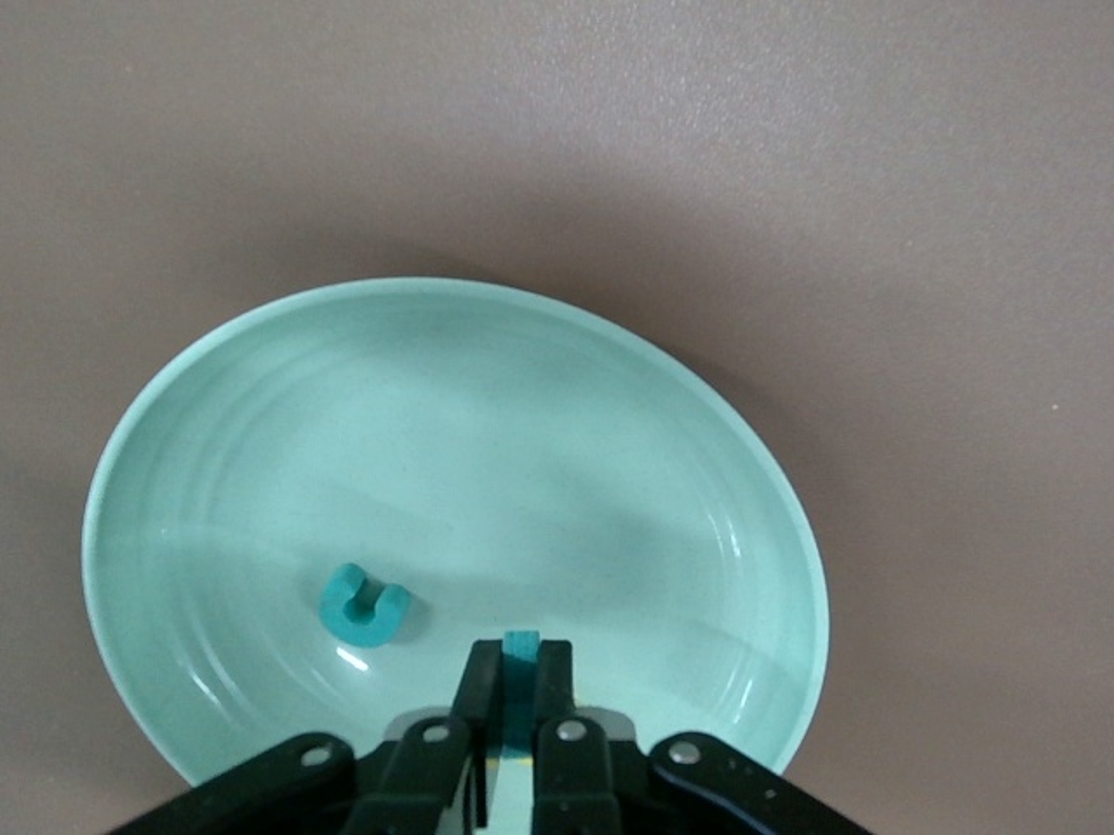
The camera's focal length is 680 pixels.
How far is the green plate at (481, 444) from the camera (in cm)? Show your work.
Real span ≈ 18.1 cm
Edges: (85, 534), (805, 519)
Span in pixels = √((805 - 85)² + (534 - 519)²) = 720 px
Depth = focal length × real span / span in pixels = 680 × 18.1 / 720 = 17.1 cm
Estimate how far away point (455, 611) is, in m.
0.20
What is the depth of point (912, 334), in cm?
16.8
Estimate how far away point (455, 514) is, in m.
0.19
